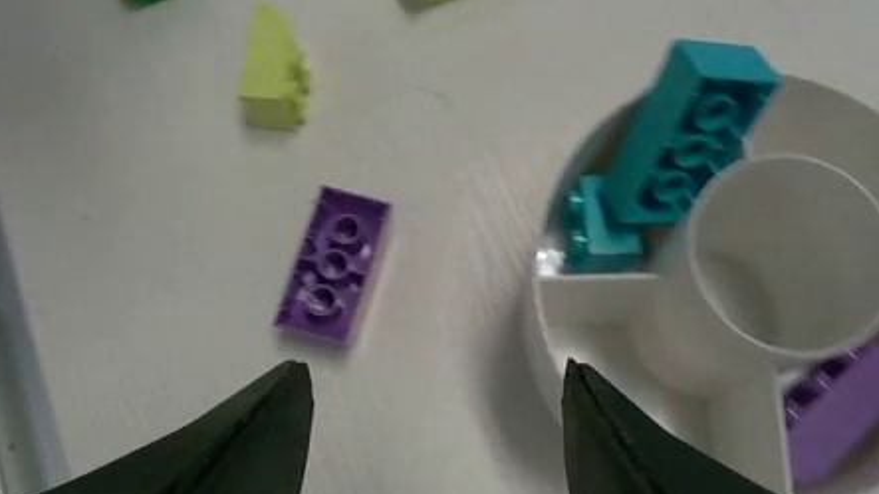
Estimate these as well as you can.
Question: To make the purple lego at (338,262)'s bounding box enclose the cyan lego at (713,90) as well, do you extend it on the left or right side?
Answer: right

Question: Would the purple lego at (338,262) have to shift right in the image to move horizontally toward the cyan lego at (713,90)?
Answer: yes

